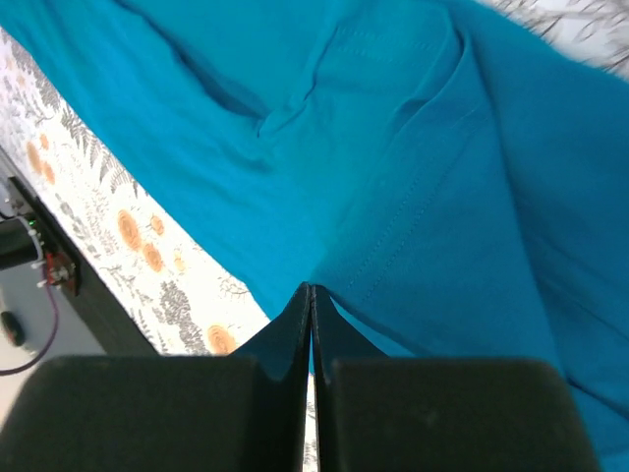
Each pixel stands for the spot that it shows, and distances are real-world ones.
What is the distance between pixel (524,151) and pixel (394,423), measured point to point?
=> about 13.4 centimetres
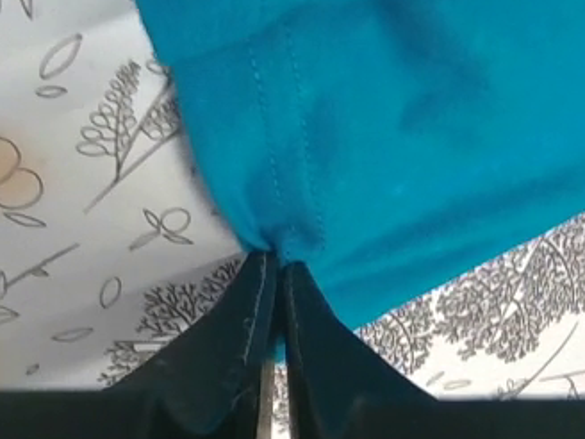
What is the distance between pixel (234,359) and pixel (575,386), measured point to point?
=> about 17.3 centimetres
